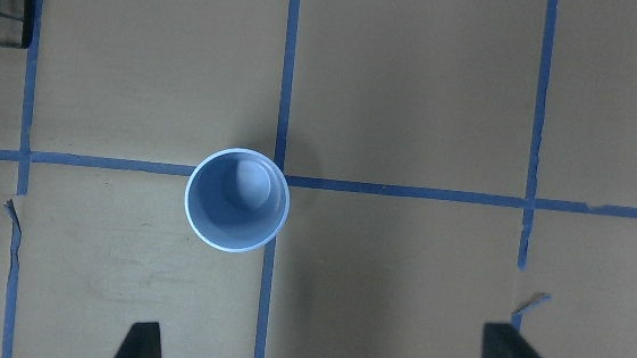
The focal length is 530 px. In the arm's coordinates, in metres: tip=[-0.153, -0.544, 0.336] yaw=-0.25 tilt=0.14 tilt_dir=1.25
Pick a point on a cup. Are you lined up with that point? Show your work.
Cup: at (236, 190)
Where the gripper would land: (289, 215)
Offset right in the picture ~ -0.050 m
Offset up in the picture ~ 0.024 m
Picture right, in the arm's axes = (cos(yaw), sin(yaw)) = (cos(-0.25), sin(-0.25)) = (0.969, -0.247)
Picture up, in the arm's axes = (-sin(yaw), cos(yaw)) = (0.247, 0.969)
Move = offset right * picture right + offset up * picture up = -0.050 * (0.969, -0.247) + 0.024 * (0.247, 0.969) = (-0.043, 0.036) m
New position = tip + move = (-0.153, -0.544) + (-0.043, 0.036) = (-0.196, -0.508) m
Distance to move = sqrt((-0.043)**2 + 0.036**2) = 0.056 m
Lined up (within 0.02 m)? 0.056 >= 0.02, so no
